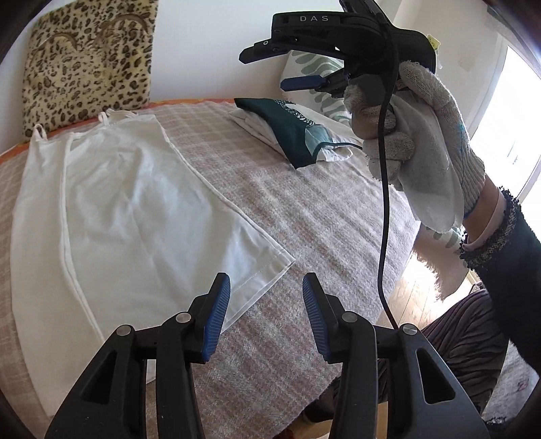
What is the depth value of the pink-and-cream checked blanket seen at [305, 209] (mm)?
The camera is 259 millimeters from the pink-and-cream checked blanket seen at [305, 209].
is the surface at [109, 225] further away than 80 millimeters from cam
Yes.
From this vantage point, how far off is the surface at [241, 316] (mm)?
It's 149 millimeters away.
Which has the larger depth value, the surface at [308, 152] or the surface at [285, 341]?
The surface at [308, 152] is further away.
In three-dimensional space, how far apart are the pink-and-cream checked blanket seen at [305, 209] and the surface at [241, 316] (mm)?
I'd say 157 millimeters.
